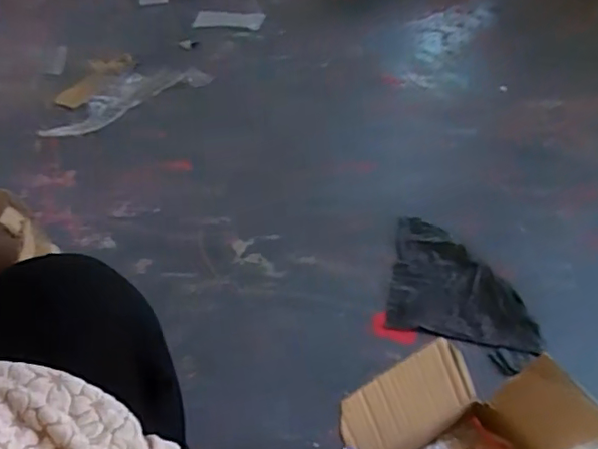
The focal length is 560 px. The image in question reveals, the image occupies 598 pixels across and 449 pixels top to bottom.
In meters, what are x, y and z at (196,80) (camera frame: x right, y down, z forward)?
(-0.249, -0.349, 1.351)

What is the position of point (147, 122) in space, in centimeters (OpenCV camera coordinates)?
(-32.7, -22.0, 120.8)

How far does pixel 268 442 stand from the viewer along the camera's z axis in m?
0.719

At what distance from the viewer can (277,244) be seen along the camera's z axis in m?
0.950

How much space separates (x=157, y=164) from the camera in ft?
3.622

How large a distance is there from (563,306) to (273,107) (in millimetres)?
724

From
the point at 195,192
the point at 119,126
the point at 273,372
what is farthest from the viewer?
the point at 119,126

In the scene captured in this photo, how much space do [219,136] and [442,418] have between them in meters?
0.804

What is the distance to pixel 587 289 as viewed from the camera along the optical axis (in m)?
0.914

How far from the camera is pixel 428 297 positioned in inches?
34.67

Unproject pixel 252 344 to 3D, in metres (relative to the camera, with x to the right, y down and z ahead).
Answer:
(-0.069, 0.176, 0.819)

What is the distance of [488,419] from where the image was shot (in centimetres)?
54.3

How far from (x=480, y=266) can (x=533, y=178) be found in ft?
0.972

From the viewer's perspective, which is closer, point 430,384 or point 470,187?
point 430,384

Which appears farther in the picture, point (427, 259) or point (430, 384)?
point (427, 259)

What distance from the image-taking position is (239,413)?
29.44 inches

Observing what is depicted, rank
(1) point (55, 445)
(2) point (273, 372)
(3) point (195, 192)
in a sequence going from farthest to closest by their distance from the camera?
1. (3) point (195, 192)
2. (2) point (273, 372)
3. (1) point (55, 445)

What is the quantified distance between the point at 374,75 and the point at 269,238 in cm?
79.3

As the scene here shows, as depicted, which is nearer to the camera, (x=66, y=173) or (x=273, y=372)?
(x=273, y=372)

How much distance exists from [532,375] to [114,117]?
1.013m

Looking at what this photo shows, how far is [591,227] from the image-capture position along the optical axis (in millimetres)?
1007

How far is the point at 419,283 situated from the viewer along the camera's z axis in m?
0.903

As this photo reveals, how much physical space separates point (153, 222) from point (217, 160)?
0.205 metres
